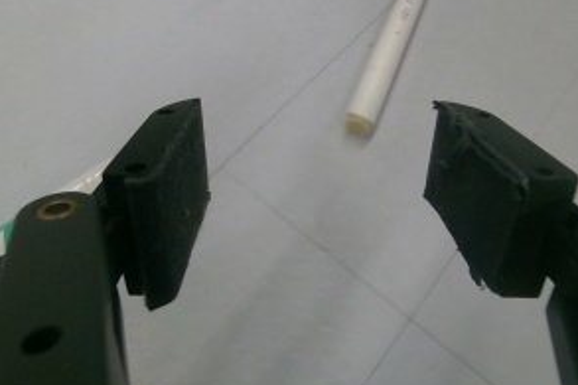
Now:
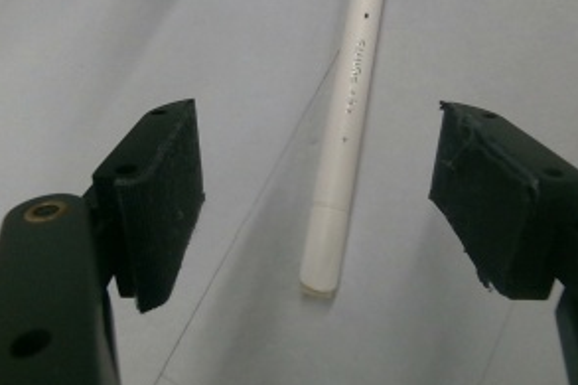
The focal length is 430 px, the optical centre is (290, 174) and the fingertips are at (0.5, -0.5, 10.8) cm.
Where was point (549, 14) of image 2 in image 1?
[559, 0]
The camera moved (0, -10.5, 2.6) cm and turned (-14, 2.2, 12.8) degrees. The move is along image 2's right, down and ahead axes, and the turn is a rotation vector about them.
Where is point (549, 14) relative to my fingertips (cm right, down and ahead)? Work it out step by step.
Same point in image 1: (559, 0)
Lens distortion: small
With the camera's turn undone = (559, 0) rotated by (14, -2.2, -12.8) degrees = (514, -198)
Shift in y = -198 - 14 = -212 px
Pixels from centre = -198 - 174 = -372 px
Depth = (focal length × move down - pixels from centre × move ahead) / shift = (430 × (-10.5) - (-372) × 2.6) / (-212) = (-4515 - (-967.2)) / (-212) = -3547.8 / (-212) = 16.7 cm
Right of the camera ≈ 10.2 cm
Down from the camera ≈ -6.3 cm
Offset = (right, down, depth) - fingertips = (10.2, -6.3, 16.7) - (0.5, -0.5, 10.8) = (9.7, -5.8, 5.9) cm
Between the fingers? no
